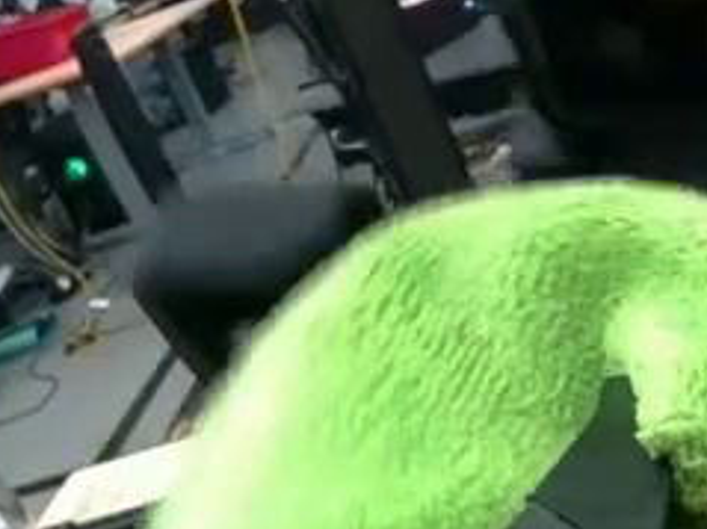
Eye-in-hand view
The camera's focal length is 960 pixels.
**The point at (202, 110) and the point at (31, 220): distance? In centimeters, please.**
The distance is about 103cm.

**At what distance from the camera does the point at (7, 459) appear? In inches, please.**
It's 128in away.

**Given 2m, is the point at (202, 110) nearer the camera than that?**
No.

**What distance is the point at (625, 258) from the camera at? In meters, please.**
I'd say 0.10m.

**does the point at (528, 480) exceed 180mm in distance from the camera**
No.

